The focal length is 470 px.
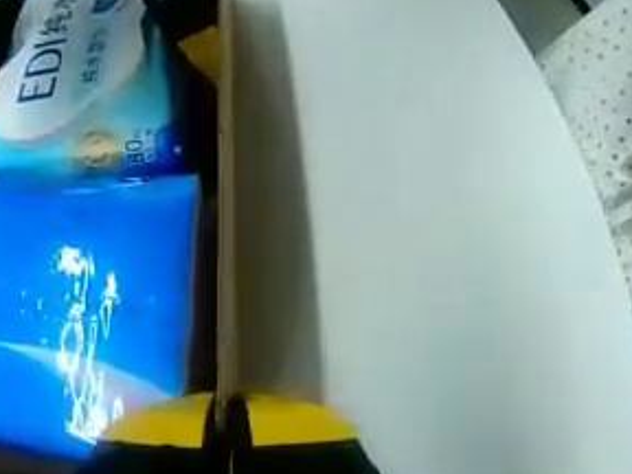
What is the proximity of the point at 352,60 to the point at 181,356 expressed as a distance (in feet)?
0.665

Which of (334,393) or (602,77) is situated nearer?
(334,393)

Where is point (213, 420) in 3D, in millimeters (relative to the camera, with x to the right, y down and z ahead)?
(-21, 42, 97)

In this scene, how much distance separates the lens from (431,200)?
224 mm

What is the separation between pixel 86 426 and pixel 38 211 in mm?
74

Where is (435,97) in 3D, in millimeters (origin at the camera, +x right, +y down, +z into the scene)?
(72, -78, 254)

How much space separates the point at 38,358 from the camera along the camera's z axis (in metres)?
0.115

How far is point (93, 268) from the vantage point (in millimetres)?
130

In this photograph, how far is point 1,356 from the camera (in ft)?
0.372

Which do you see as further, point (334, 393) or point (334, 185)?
point (334, 185)

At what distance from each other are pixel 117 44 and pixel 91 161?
5.4cm

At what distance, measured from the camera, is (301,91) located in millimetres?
246

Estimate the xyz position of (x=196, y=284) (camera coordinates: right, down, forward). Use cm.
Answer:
(-3.7, 1.5, 13.9)

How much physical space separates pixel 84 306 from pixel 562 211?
23.7 centimetres

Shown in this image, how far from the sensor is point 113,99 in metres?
0.161

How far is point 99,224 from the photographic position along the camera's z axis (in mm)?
137

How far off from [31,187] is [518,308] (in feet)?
0.713

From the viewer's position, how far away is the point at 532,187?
23.6cm

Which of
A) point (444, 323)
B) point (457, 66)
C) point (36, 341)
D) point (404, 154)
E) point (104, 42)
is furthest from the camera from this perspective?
point (457, 66)

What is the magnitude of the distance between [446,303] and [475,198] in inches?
2.35

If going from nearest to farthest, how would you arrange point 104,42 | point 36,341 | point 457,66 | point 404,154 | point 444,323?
point 36,341
point 104,42
point 444,323
point 404,154
point 457,66

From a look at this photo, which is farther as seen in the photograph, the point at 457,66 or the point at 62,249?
the point at 457,66

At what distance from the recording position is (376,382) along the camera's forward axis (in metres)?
0.185
